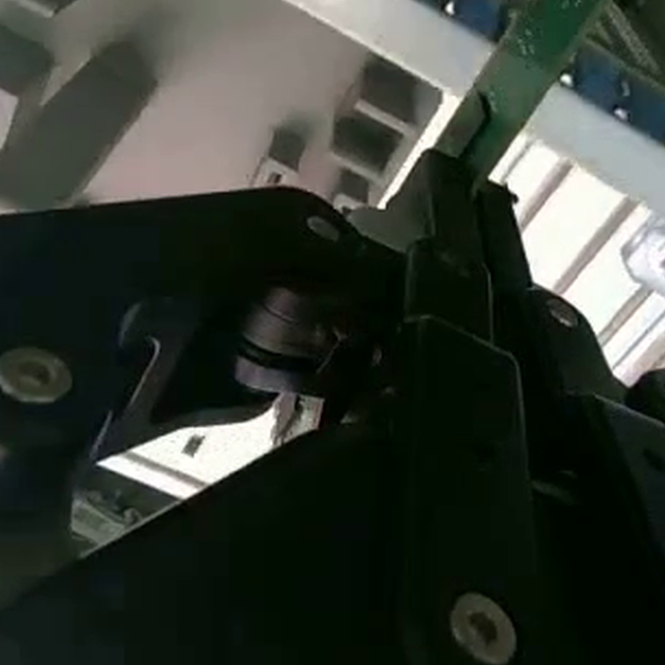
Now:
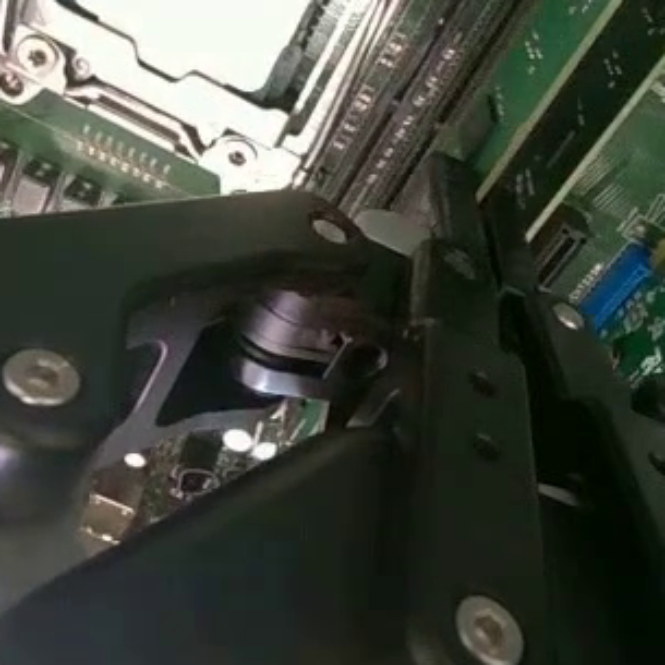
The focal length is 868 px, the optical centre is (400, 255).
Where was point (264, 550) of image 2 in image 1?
on the gripper
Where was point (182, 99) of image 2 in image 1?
out of view
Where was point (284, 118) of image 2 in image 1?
out of view
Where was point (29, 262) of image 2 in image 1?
on the gripper
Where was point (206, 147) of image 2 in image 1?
out of view
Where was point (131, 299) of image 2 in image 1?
on the gripper
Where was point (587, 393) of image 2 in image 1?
on the gripper
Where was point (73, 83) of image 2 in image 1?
out of view
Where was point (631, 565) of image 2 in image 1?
on the gripper
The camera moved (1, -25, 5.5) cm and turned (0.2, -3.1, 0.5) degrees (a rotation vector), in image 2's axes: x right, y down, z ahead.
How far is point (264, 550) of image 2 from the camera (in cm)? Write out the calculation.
Match in image 1: it moves with the camera, so can't triangulate
Estimated depth ≈ 7.2 cm
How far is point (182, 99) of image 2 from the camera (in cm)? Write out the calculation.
Match in image 1: out of view, so can't triangulate
Estimated depth ≈ 18.3 cm
